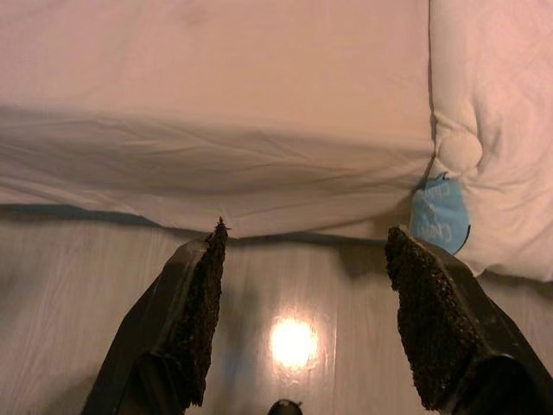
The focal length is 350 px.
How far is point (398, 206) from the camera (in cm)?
39.9
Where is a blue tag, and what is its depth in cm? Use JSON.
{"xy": [439, 216], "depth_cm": 32.4}
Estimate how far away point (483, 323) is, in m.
0.068
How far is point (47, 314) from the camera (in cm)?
66.8
